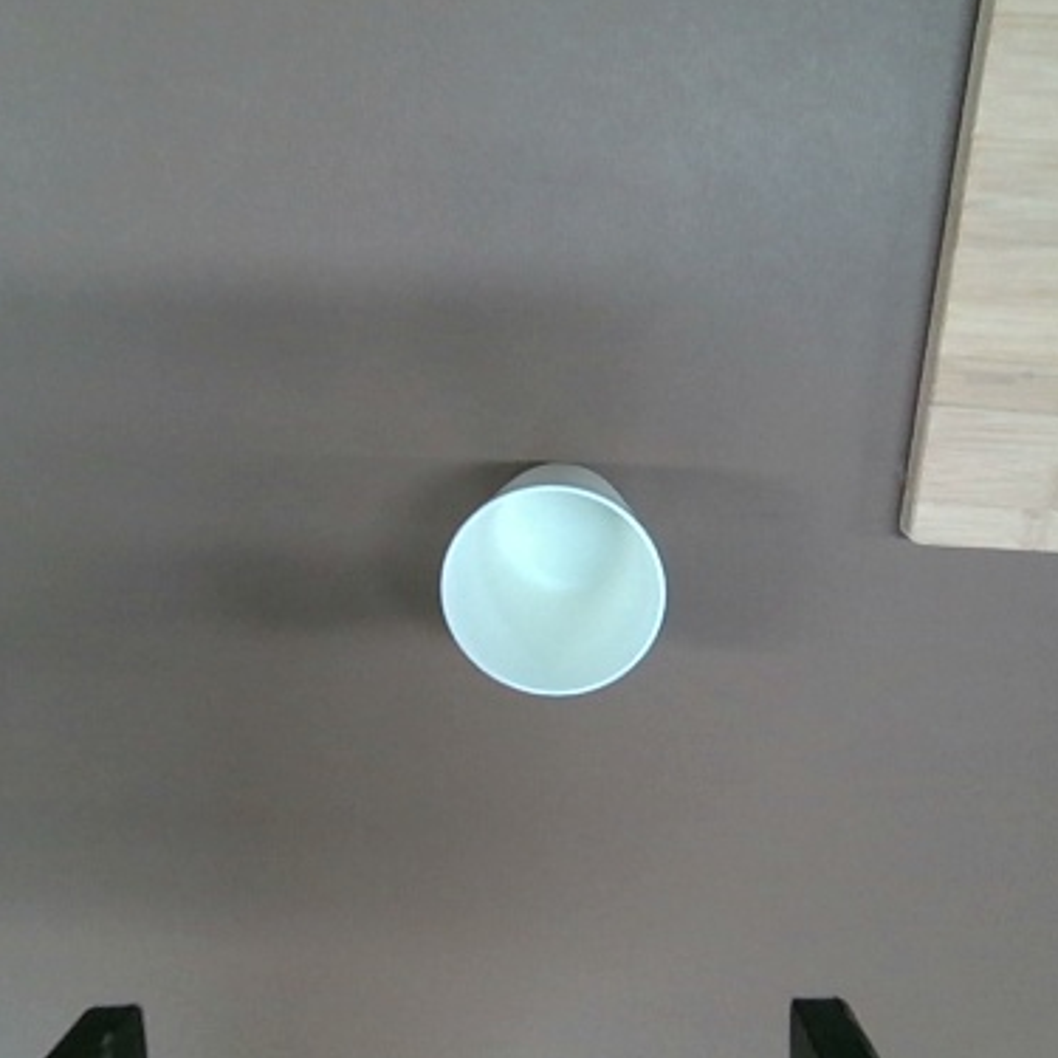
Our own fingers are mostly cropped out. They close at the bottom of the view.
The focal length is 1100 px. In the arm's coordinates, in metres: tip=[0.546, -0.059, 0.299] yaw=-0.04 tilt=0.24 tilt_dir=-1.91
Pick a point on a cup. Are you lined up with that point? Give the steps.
Cup: pixel (554, 574)
Spot straight below the gripper: (554, 527)
Offset right in the image ≈ 0.000 m
Offset up in the image ≈ -0.020 m
Image right, in the arm's axes = (cos(yaw), sin(yaw)) = (cos(-0.04), sin(-0.04)) = (0.999, -0.040)
Image up, in the arm's axes = (-sin(yaw), cos(yaw)) = (0.040, 0.999)
Move = offset right · image right + offset up · image up = 0.000 · (0.999, -0.040) + (-0.020) · (0.040, 0.999) = (-0.001, -0.020) m
New position = tip + move = (0.546, -0.059) + (-0.001, -0.020) = (0.545, -0.079) m
Distance to move = √((-0.001)² + (-0.020)²) = 0.02002 m
Lined up (within 0.02 m)? 0.02002 ≥ 0.02, so no
